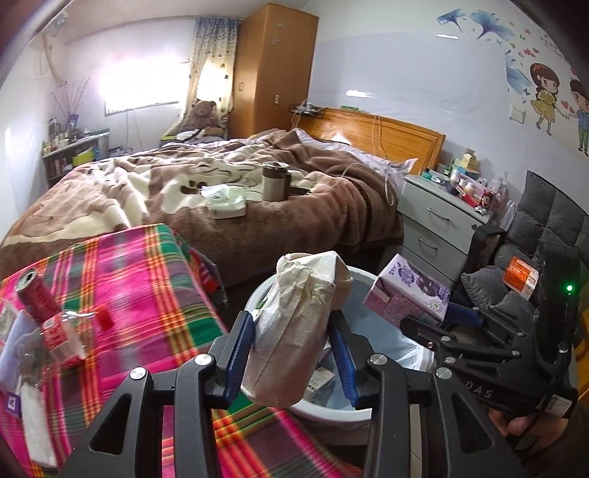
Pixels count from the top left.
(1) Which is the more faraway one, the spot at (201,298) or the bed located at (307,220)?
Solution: bed located at (307,220)
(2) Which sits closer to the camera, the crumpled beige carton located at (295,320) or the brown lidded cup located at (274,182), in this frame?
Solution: crumpled beige carton
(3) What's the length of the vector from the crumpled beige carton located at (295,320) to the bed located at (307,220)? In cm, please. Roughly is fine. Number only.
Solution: 59
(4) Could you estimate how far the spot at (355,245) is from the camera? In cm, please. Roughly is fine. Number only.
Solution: 83
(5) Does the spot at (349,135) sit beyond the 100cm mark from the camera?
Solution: Yep
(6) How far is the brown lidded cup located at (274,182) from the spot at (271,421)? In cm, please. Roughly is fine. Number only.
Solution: 64
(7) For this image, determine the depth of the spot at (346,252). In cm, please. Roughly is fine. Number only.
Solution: 83
